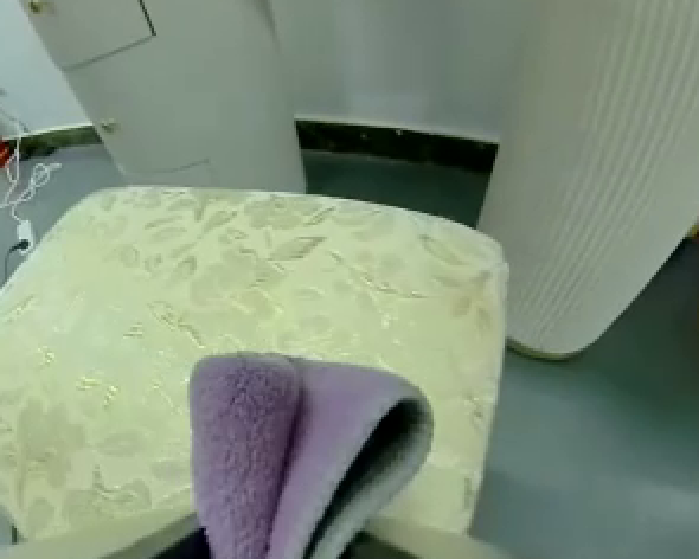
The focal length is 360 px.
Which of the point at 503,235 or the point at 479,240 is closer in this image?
the point at 479,240

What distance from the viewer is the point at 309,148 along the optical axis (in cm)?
104.3

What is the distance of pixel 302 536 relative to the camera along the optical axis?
6.8 centimetres

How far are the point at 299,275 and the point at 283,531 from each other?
0.398 feet

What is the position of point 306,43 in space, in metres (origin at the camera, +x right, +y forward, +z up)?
(-0.080, 0.813, 0.578)

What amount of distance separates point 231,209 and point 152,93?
1.335 feet

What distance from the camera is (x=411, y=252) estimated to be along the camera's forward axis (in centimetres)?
18.3

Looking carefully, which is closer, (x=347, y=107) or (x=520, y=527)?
(x=520, y=527)

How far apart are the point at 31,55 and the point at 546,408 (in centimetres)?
192.2

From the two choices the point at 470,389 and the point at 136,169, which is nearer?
the point at 470,389

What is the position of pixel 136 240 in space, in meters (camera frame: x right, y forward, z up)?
(-0.132, 0.200, 0.028)

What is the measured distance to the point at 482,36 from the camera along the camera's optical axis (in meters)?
0.70

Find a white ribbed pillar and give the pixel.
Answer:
(659, 24)

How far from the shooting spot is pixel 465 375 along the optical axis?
0.470 ft

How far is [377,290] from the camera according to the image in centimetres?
16.8

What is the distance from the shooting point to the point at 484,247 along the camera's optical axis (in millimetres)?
190

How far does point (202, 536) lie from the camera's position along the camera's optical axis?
0.07 meters

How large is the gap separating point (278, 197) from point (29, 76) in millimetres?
1713
